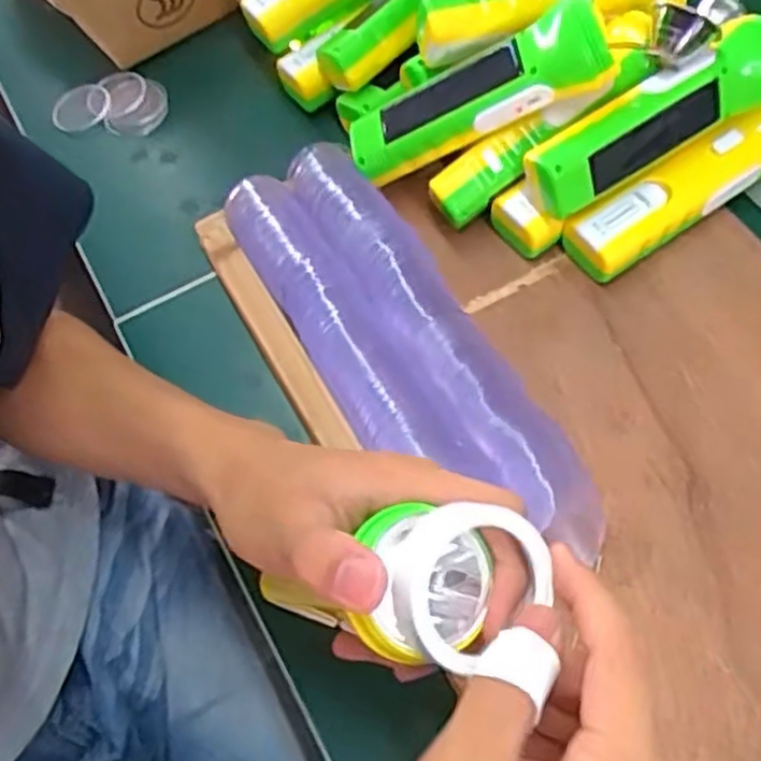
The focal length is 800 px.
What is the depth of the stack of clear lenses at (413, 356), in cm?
46.3
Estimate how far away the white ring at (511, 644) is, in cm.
25.2
